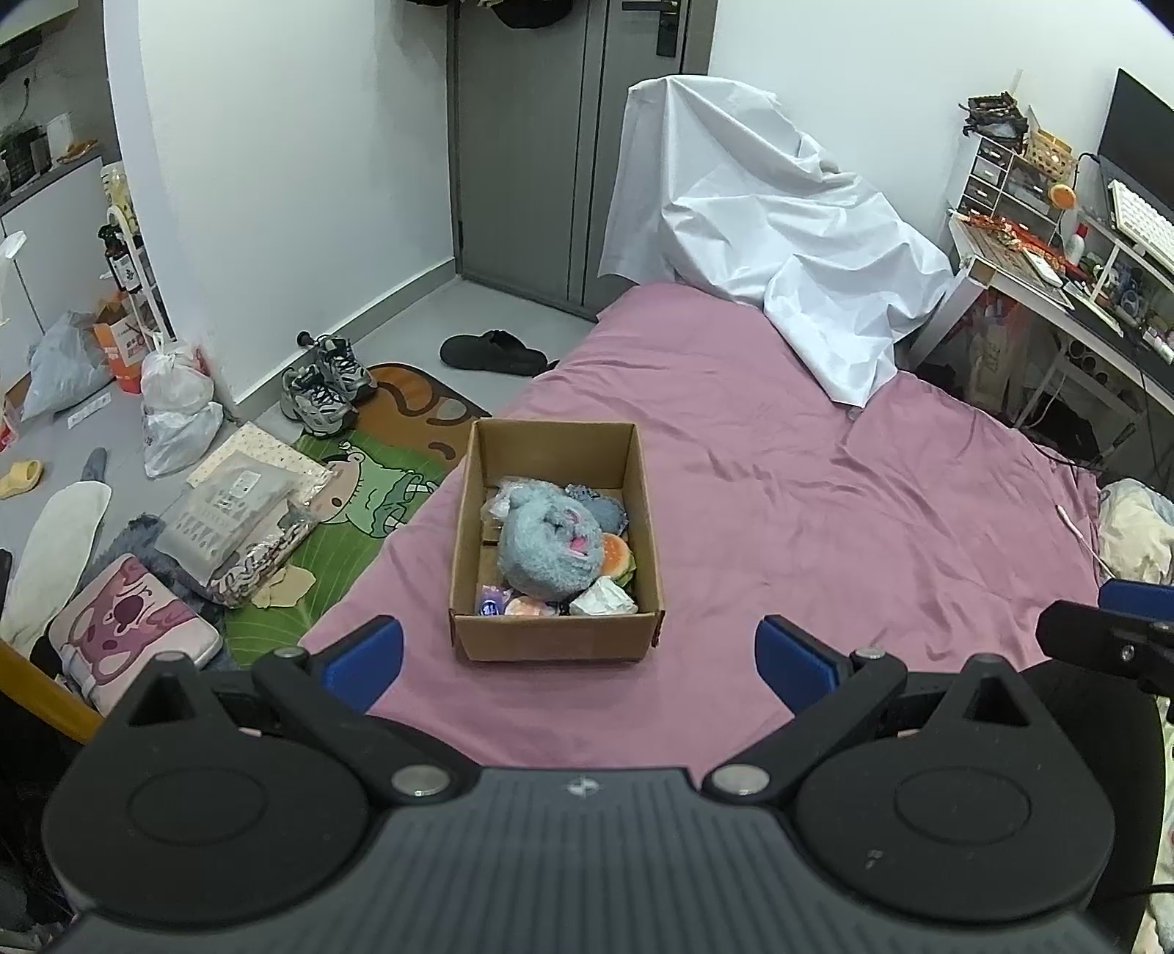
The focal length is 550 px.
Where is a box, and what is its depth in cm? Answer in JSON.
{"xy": [560, 452], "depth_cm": 50.7}
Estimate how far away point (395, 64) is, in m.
1.043
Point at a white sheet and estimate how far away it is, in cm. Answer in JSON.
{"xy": [731, 203], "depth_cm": 81.7}
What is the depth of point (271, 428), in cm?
119.9
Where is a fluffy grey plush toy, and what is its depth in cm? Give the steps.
Location: (552, 541)
Edges: (539, 599), (564, 494)
Apparent size = √((564 − 539)² + (599 − 494)²) = 108 px
Actual size ≈ 8.6 cm
Distance from the camera = focal length × actual size / apparent size = 550 × 8.6 / 108 = 43.8 cm
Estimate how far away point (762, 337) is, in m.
0.745
